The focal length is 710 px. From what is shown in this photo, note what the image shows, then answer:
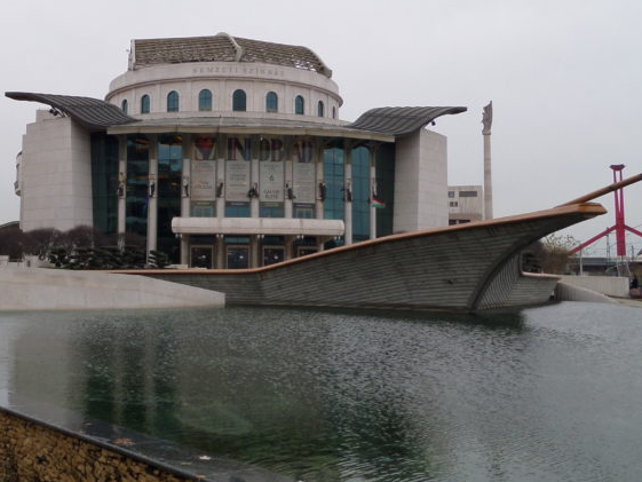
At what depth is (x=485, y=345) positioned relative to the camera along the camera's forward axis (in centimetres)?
1818

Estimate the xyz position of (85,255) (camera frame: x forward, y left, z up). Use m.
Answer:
(33.48, 11.52, -0.76)

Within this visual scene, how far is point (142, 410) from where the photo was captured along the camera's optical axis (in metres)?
10.1

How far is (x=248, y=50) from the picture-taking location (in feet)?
186

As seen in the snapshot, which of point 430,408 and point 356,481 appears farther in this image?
point 430,408

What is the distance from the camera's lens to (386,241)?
1018 inches

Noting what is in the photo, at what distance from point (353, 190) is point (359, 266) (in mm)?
26651

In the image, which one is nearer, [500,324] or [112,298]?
[500,324]

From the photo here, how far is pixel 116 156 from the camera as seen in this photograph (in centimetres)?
5016

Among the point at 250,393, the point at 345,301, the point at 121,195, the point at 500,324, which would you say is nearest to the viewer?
the point at 250,393

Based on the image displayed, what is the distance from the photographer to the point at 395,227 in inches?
2198

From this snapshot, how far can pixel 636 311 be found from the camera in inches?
1352

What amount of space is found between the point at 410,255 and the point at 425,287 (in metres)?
1.51

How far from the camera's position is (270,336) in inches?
782

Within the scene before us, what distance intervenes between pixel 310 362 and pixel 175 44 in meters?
47.8

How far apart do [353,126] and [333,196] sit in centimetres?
540

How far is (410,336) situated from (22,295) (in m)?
16.4

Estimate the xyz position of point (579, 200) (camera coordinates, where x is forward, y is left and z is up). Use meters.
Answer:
(19.86, -6.75, 1.11)

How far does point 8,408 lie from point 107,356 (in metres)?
8.74

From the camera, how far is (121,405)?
406 inches

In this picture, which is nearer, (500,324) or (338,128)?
(500,324)

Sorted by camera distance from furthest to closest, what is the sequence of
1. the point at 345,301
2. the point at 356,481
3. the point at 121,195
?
the point at 121,195 > the point at 345,301 > the point at 356,481

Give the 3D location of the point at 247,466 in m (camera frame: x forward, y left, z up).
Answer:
(5.16, 0.54, -1.61)
